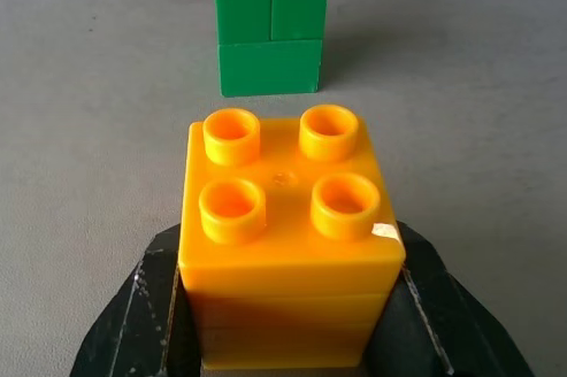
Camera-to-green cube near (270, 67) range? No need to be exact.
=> 14 centimetres
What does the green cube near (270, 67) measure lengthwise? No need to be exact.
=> 3 centimetres
